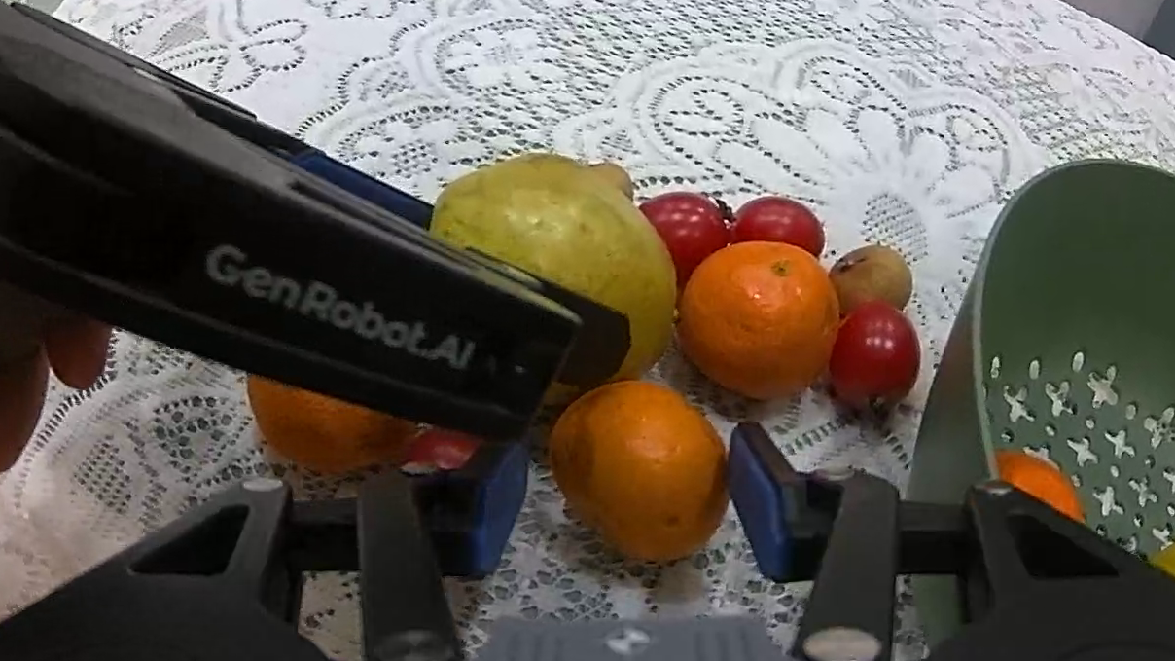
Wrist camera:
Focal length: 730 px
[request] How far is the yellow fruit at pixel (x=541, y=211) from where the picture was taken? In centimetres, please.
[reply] 17.1 centimetres.
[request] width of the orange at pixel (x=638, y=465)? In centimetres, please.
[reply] 4.2 centimetres.
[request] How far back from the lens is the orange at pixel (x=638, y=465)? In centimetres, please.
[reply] 14.4 centimetres.
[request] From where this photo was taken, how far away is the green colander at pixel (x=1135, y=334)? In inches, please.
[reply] 8.5 inches.
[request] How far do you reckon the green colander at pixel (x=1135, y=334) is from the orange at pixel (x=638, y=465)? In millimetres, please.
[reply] 194 millimetres.
